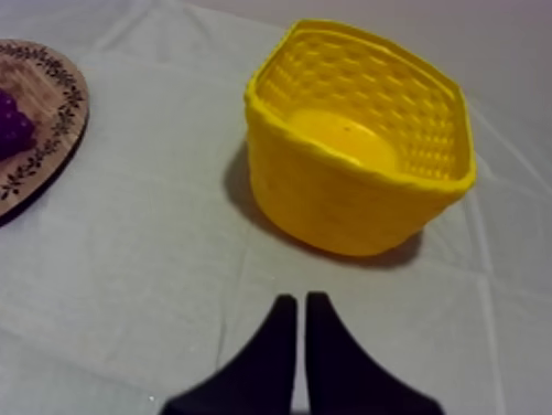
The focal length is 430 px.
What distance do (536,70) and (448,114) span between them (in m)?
0.344

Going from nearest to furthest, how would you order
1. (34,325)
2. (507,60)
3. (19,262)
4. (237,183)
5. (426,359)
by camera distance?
(34,325)
(19,262)
(426,359)
(237,183)
(507,60)

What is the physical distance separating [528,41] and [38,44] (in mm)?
688

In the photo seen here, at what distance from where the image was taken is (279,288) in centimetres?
31.2

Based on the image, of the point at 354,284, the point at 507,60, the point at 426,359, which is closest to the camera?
the point at 426,359

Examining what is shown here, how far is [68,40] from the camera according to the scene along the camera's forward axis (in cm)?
46.3

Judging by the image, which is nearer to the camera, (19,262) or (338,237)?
(19,262)

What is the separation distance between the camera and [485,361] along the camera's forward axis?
305 millimetres

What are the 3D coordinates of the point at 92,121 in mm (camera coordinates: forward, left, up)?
(379, 178, 81)

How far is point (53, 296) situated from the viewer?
25.9 centimetres

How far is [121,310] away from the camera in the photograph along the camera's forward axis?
268 millimetres

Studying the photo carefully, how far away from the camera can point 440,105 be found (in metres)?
0.404

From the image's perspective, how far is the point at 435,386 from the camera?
28.1 centimetres

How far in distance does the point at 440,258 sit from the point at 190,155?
9.71 inches

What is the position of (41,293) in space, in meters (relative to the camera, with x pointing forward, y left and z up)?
(0.258, 0.162, -0.057)

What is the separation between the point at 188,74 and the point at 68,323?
317mm

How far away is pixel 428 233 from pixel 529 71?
408mm

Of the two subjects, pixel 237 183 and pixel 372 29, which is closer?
pixel 237 183

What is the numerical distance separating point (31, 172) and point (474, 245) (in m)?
0.414

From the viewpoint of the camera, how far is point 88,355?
240 mm

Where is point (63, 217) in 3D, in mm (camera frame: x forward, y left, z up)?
(302, 165, -8)

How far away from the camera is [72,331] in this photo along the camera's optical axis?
0.812 ft

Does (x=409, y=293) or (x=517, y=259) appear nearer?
(x=409, y=293)
